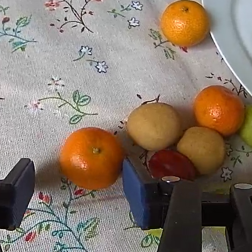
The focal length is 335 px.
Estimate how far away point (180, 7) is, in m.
0.22
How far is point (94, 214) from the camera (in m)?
0.16
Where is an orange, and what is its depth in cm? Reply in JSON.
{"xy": [91, 163], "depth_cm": 15.8}
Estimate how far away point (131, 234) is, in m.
0.16
